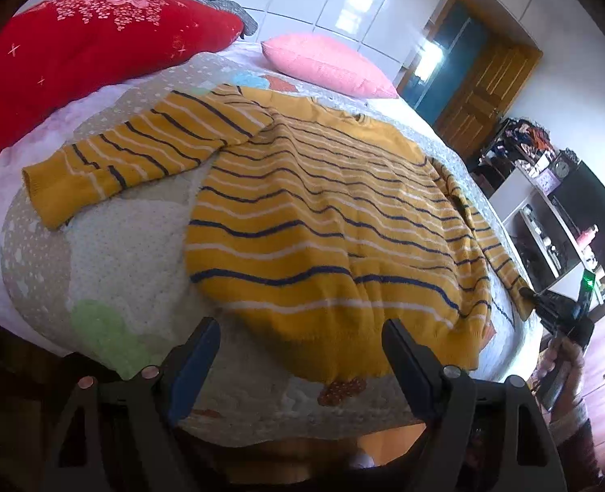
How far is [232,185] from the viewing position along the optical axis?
21.5 cm

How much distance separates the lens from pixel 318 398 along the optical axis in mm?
177

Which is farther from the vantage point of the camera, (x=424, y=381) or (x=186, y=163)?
(x=186, y=163)

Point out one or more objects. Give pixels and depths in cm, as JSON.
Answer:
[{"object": "quilt", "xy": [114, 265], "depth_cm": 14.0}]

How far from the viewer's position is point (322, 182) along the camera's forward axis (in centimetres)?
27.6

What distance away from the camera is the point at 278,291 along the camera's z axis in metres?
0.148

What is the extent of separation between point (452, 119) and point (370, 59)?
151.7 cm

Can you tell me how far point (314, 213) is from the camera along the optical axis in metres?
0.208

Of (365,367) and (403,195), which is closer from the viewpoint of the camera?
(365,367)

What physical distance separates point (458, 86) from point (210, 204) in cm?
371.2

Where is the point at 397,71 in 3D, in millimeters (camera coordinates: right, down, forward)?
(873, -1610, 1760)

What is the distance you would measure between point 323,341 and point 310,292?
0.101 ft

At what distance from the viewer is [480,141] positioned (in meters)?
1.997

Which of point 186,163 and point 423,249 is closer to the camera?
point 186,163

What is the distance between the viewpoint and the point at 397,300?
181mm

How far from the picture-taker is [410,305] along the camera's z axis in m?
0.184

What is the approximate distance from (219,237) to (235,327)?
2.44 inches

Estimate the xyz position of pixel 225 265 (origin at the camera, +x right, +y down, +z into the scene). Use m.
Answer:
(-0.048, 0.012, 0.151)
